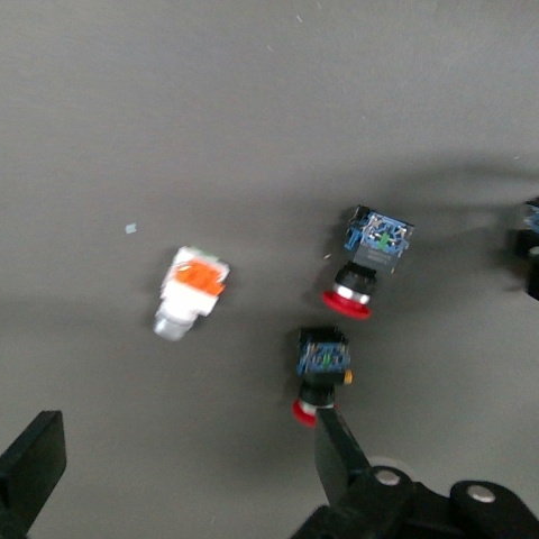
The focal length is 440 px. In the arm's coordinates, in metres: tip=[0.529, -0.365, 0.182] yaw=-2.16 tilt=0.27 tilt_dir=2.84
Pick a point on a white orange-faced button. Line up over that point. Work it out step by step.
White orange-faced button: pixel (191, 290)
Going straight down, the gripper lands at: (187, 290)
Error right in the picture ≈ 0.002 m
Error up in the picture ≈ 0.000 m
Picture right, in the arm's axes = (cos(yaw), sin(yaw)) = (cos(-2.16), sin(-2.16)) = (-0.556, -0.831)
Picture up, in the arm's axes = (-sin(yaw), cos(yaw)) = (0.831, -0.556)
Move = error right × picture right + error up × picture up = 0.002 × (-0.556, -0.831) + 0.000 × (0.831, -0.556) = (-0.001, -0.002) m
New position = tip + move = (0.529, -0.365) + (-0.001, -0.002) = (0.528, -0.367) m
Distance to move = √((-0.001)² + (-0.002)²) = 0.002 m
Lined up to begin with (within 0.02 m)? 0.002 < 0.02, so yes
